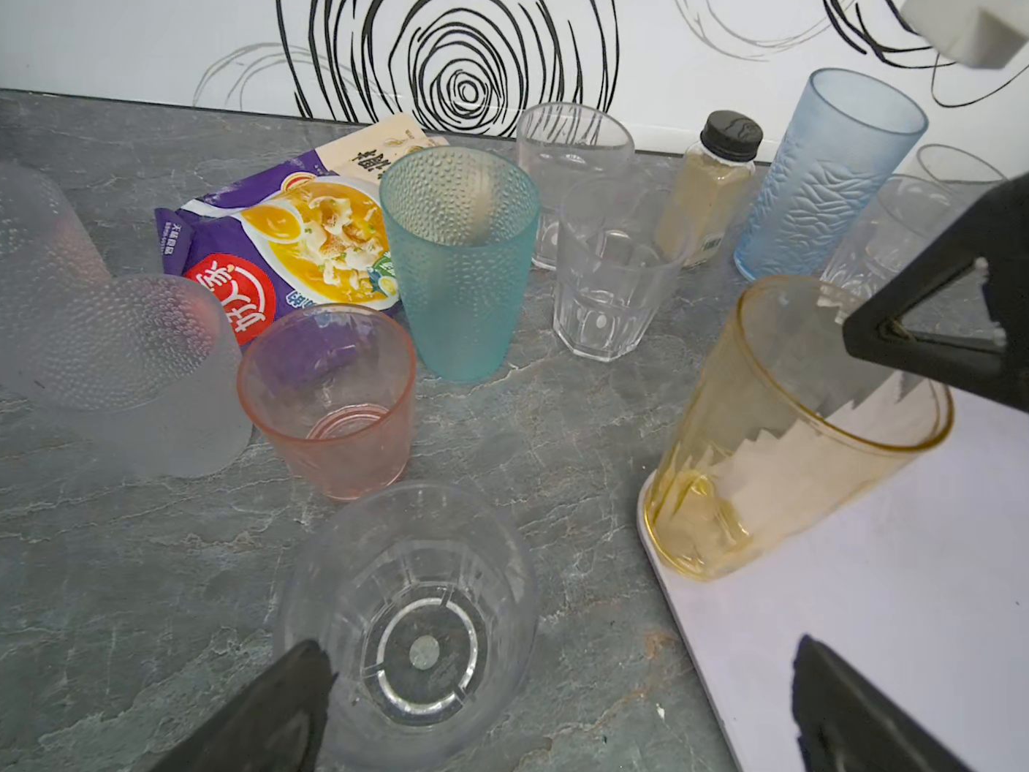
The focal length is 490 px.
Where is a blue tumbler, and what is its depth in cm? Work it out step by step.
Pixel: (856, 129)
Opposite edges: (773, 162), (867, 204)
Size in pixels = √((867 − 773)² + (204 − 162)²) = 103 px
Physical size ≈ 7.2 cm
Distance = focal length × physical size ÷ size in pixels = 490 × 7.2 ÷ 103 = 34.3 cm
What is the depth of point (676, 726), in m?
0.232
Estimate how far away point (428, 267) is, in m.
0.237
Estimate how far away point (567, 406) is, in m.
0.325
